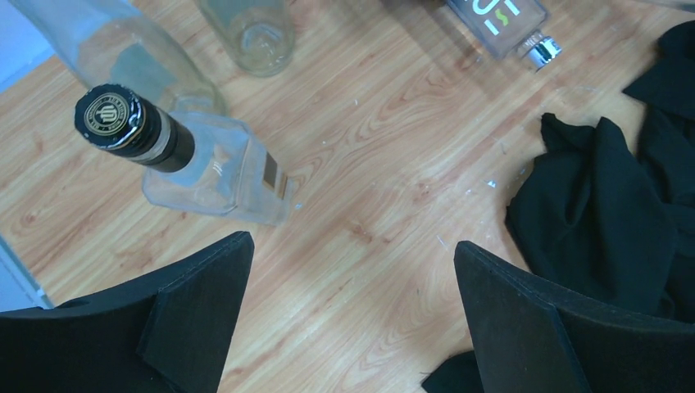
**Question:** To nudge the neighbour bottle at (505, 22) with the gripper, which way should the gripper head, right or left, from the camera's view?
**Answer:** right

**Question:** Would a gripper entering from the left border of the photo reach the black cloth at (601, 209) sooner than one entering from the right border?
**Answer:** no

